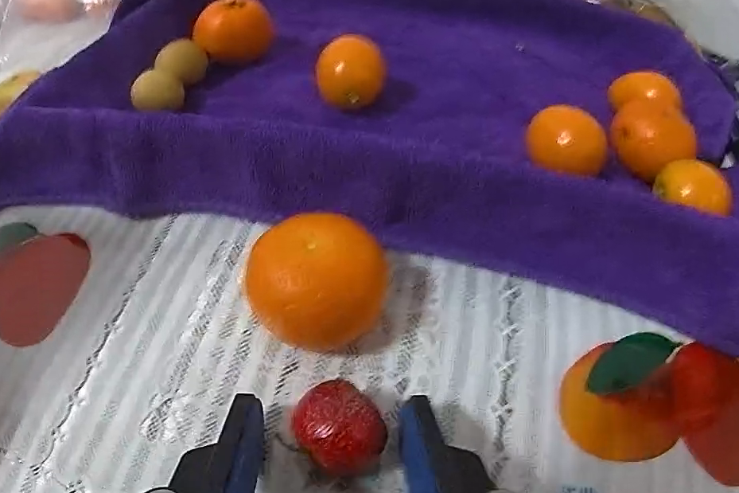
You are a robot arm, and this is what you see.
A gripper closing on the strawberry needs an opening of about 0.8 in.
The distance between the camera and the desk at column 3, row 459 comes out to 4.7 in.
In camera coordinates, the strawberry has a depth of 4.3 in.
